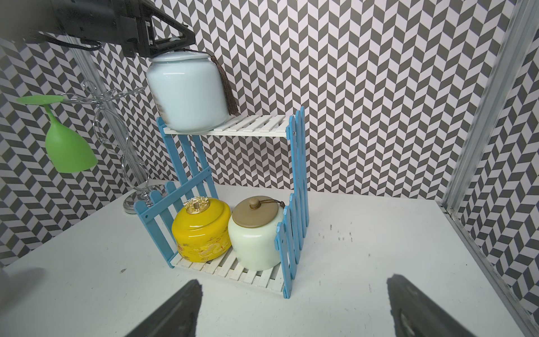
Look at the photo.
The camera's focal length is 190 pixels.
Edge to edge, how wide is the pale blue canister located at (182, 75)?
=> 12.1 cm
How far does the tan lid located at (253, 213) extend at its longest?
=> 9.1 cm
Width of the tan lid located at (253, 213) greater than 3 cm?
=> yes
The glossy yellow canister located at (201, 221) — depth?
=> 39.4 cm
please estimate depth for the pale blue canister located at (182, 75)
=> 31.1 cm
